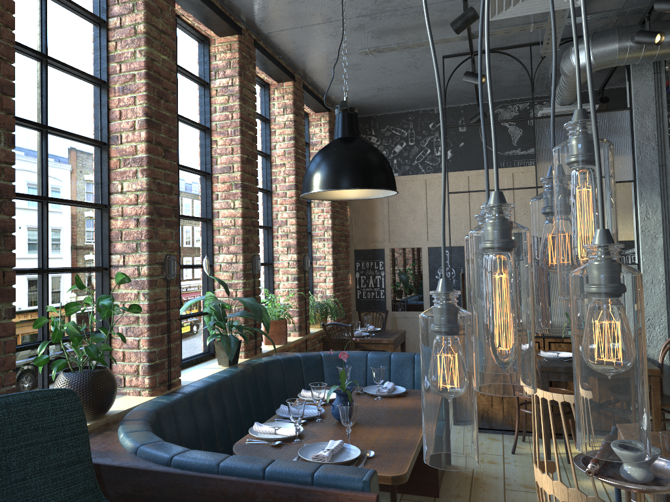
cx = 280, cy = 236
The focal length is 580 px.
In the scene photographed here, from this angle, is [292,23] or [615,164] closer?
[292,23]

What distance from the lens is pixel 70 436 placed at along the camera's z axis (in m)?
1.96

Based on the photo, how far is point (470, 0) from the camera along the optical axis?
13.4 ft

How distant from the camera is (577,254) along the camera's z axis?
2.58 ft

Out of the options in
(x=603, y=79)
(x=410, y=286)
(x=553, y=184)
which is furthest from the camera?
(x=410, y=286)

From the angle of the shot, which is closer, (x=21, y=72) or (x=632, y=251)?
(x=21, y=72)

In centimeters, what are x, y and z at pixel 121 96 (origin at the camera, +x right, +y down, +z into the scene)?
(-87, -77, 316)

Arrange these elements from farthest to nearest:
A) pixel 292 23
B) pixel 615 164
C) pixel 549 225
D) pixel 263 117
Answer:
pixel 263 117 → pixel 615 164 → pixel 292 23 → pixel 549 225

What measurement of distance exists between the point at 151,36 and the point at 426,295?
4788 millimetres

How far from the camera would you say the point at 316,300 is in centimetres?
652

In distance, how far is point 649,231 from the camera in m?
4.53

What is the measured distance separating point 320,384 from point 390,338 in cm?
279

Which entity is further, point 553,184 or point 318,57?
point 318,57

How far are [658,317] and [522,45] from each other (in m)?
2.48

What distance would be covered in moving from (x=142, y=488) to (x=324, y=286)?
457 cm

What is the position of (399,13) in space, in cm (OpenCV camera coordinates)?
(88, -165, 425)

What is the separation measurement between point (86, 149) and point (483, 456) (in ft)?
11.8

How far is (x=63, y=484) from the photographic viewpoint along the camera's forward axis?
1.90 metres

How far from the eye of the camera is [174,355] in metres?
3.25

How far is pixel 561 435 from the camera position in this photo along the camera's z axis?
4728 mm

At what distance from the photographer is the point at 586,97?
6.35 metres

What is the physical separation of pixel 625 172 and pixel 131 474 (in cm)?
443

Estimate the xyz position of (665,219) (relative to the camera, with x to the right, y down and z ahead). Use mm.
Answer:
(3004, -131, 4493)
